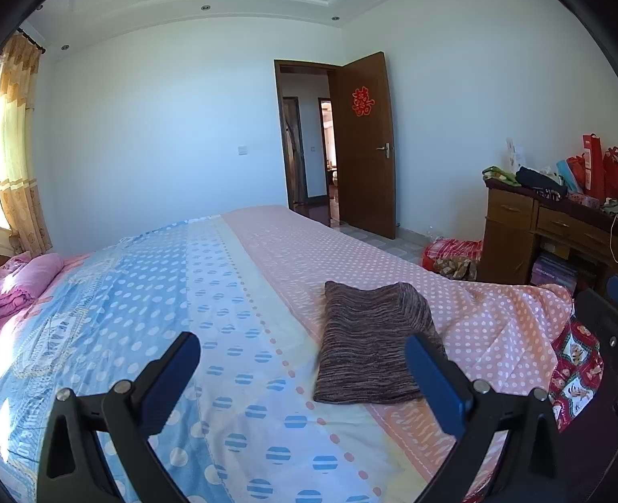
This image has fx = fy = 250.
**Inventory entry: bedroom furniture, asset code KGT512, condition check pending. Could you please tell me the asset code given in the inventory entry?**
KGT512

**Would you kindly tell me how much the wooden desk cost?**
I can't tell from the photo.

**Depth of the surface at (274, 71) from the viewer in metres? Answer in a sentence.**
Along the camera's viewing axis, the surface at (274, 71) is 2.13 meters out.

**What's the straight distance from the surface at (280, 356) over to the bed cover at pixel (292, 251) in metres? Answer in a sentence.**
The distance from the surface at (280, 356) to the bed cover at pixel (292, 251) is 0.47 meters.

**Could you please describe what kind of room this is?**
It looks like a bedroom with pale walls and an open door.

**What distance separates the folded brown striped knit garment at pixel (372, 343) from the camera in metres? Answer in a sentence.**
Looking through the camera, the folded brown striped knit garment at pixel (372, 343) is about 0.37 meters away.

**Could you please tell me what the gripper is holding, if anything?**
The gripper does not appear to be holding anything.

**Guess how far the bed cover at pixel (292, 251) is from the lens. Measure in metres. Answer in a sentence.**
Seen from the camera, the bed cover at pixel (292, 251) lies at a depth of 0.83 meters.

